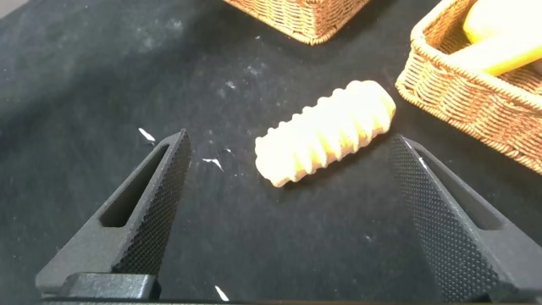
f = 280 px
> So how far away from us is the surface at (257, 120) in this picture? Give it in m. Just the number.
0.316
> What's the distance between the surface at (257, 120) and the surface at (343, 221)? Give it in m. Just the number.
0.145
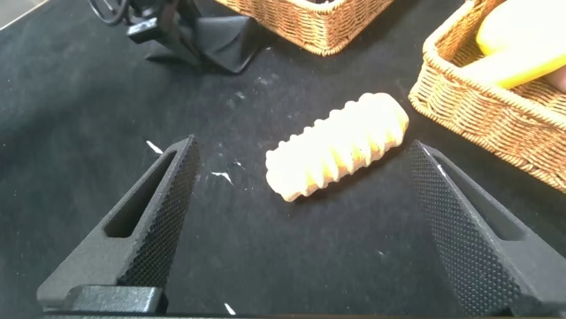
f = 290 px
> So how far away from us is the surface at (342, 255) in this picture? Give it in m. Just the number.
0.249
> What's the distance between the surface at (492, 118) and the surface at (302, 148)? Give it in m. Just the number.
0.164
